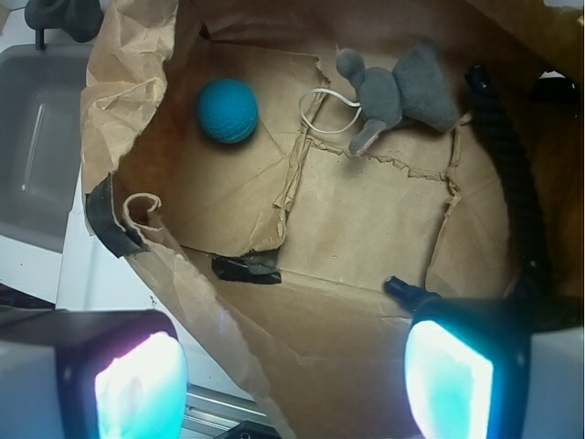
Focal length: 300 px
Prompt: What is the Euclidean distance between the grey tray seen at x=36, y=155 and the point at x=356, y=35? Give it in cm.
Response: 36.0 centimeters

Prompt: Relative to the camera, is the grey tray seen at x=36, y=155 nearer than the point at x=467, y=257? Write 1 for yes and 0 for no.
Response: 0

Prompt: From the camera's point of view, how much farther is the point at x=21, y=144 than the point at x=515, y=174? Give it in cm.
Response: 13.6 centimeters

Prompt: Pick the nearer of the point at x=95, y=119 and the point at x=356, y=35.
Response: the point at x=95, y=119

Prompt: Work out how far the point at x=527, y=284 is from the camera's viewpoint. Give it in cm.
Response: 16.7 centimeters

